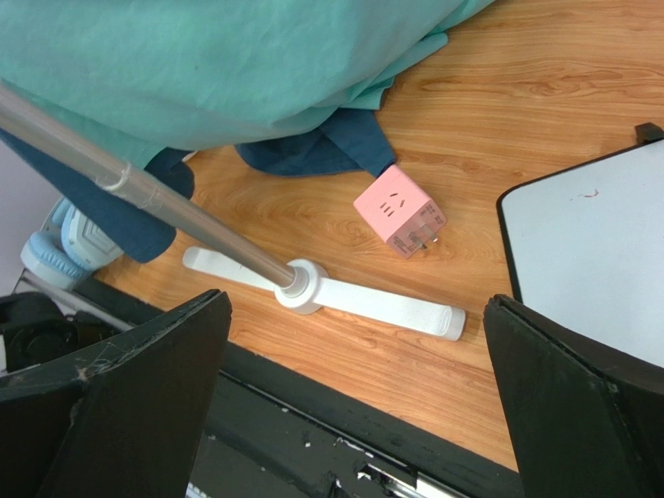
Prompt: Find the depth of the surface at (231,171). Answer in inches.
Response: approximately 25.0 in

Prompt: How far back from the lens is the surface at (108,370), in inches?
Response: approximately 3.3 in

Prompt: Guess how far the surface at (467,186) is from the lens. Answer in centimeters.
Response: approximately 45.4 cm

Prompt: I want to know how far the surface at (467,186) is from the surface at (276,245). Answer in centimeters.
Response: approximately 23.8 cm

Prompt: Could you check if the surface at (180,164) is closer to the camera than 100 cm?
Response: yep

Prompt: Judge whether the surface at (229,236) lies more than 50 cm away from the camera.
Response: nope

